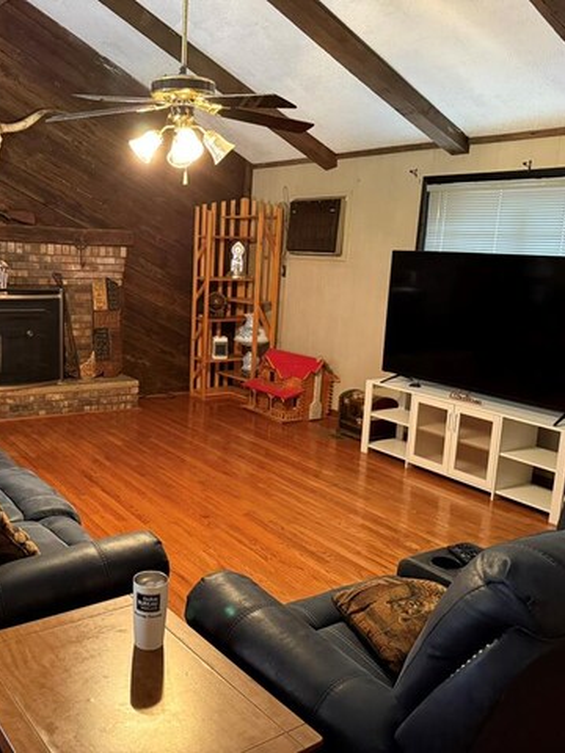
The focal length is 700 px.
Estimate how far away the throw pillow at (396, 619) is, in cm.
189.9
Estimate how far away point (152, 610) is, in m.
1.53
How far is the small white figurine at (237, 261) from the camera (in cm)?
675.4
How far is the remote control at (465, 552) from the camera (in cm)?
238.1
